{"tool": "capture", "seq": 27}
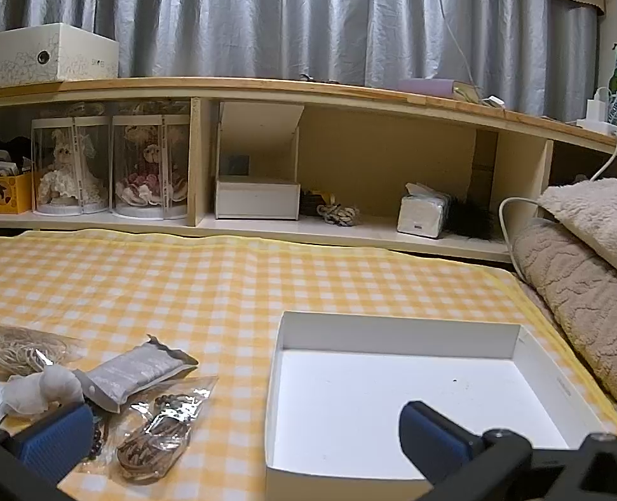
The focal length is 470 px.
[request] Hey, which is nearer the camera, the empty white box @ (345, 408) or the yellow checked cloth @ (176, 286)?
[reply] The empty white box
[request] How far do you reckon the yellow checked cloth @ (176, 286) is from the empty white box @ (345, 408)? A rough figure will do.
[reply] ~14 in
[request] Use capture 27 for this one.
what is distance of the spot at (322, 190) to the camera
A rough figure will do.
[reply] ~44 in
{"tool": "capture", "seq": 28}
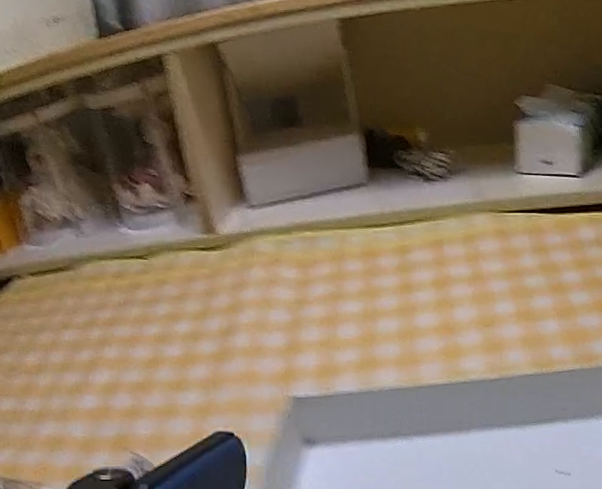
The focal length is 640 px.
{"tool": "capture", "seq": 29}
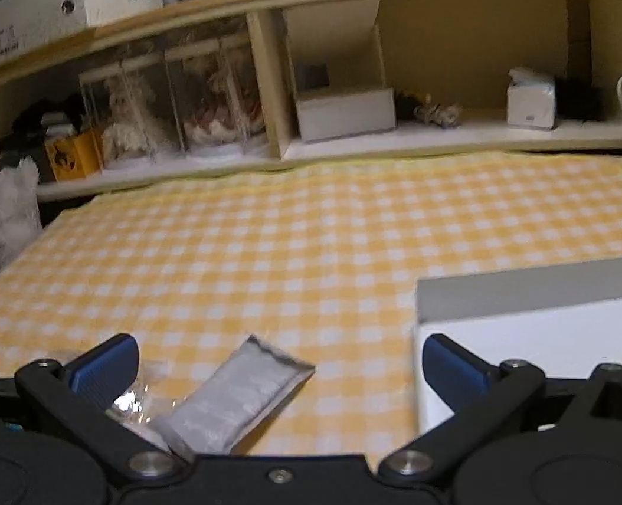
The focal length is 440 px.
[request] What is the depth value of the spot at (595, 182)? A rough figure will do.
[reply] ~22 in
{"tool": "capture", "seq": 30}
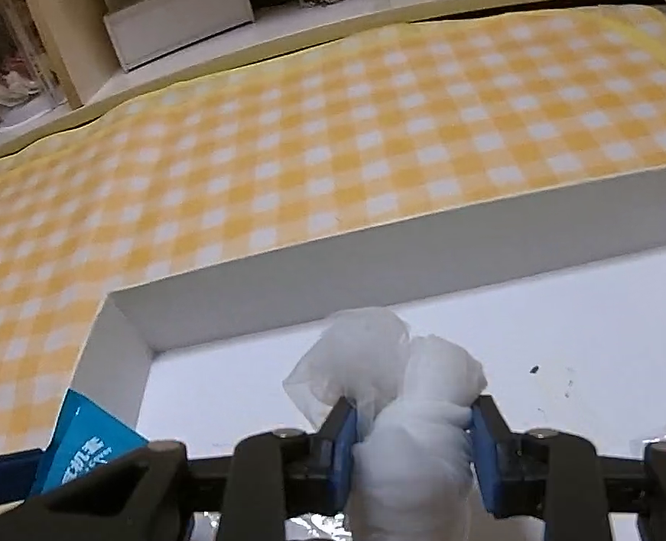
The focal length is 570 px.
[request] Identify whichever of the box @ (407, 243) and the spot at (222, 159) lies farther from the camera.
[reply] The spot at (222, 159)
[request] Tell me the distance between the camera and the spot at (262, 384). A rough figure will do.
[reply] ~11 in
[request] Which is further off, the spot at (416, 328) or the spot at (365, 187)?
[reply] The spot at (365, 187)
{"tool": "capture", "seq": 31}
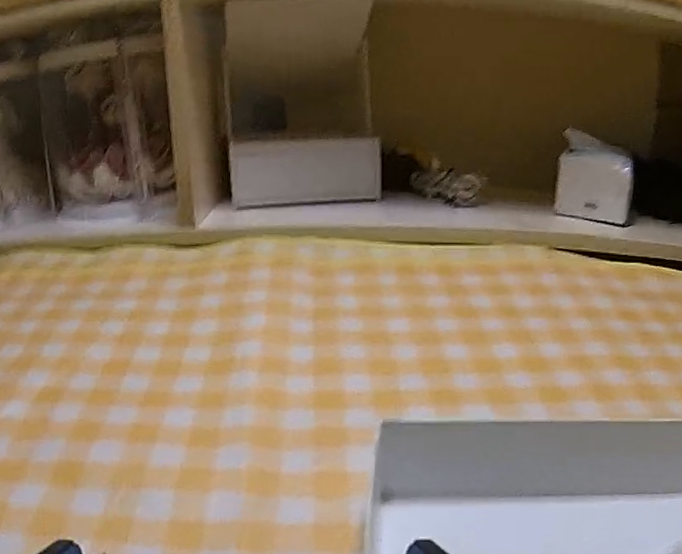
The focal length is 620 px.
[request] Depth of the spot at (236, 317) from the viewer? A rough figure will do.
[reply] ~20 in
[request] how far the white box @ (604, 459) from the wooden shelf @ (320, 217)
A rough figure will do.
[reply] ~17 in
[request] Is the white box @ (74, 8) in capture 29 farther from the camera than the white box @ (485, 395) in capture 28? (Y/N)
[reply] Y
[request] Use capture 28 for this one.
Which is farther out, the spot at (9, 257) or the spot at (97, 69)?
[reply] The spot at (9, 257)
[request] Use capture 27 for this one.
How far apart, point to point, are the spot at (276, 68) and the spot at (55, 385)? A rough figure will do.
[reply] ~37 in
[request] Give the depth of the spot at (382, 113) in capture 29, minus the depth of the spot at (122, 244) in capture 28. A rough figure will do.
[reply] -7 in
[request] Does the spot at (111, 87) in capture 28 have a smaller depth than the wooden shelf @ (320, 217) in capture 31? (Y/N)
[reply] N
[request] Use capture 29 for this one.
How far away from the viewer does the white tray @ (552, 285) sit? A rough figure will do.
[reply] ~15 in
